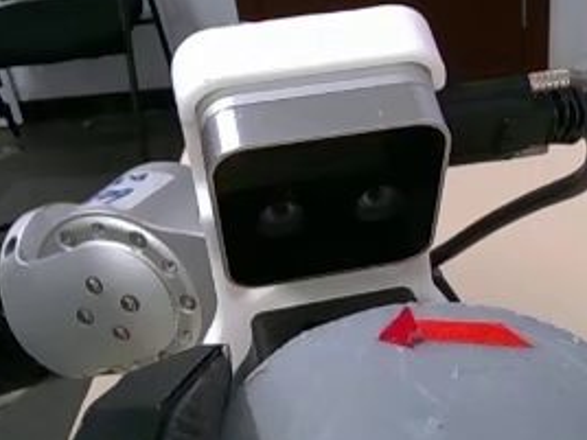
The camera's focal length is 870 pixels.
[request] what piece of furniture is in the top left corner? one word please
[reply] chair
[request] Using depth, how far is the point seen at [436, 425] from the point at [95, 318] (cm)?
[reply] Approx. 19.4 cm
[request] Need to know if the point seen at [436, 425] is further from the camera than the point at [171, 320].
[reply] No
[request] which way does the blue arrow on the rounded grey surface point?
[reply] it's red, and points left
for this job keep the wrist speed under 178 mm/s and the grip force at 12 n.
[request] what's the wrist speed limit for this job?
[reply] the wrist speed has to stay under 178 mm/s.
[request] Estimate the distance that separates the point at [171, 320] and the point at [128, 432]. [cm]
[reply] Approx. 18.7 cm
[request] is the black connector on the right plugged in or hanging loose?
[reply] plugged in
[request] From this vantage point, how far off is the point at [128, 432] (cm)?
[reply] Approx. 7.3 cm
